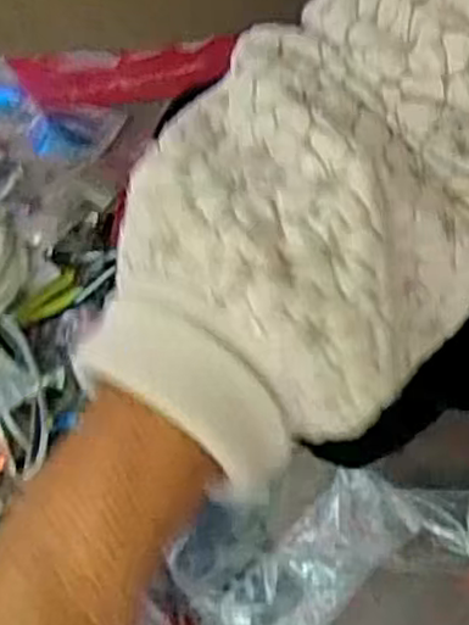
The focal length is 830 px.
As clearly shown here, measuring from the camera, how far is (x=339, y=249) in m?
0.22

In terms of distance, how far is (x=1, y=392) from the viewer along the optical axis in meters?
0.70

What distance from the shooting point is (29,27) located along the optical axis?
0.66m

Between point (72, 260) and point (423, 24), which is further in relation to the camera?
point (72, 260)

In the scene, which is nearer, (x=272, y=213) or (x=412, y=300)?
(x=272, y=213)

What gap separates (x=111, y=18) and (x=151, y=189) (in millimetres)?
463

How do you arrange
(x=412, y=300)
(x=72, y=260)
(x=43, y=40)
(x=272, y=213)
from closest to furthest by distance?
(x=272, y=213)
(x=412, y=300)
(x=43, y=40)
(x=72, y=260)

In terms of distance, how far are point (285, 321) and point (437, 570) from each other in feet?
1.75

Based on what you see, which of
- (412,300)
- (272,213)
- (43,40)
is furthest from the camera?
(43,40)

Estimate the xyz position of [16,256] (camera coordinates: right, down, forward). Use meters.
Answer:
(-0.178, -0.049, 0.711)

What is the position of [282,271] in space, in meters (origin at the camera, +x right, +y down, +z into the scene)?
(0.012, -0.011, 0.215)

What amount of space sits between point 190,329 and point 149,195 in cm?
4.1

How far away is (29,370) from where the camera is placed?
28.10 inches

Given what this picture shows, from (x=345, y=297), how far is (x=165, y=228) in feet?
0.17

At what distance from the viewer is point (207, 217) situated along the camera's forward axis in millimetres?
221

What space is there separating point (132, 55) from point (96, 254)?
0.588ft

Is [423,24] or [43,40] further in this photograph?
[43,40]

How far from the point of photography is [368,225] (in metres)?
0.22

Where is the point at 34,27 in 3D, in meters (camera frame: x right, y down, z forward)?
(-0.159, -0.229, 0.662)

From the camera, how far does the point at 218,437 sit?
0.746 ft

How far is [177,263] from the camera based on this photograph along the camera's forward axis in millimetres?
224

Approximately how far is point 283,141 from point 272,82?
20 millimetres

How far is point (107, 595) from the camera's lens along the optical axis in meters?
0.21
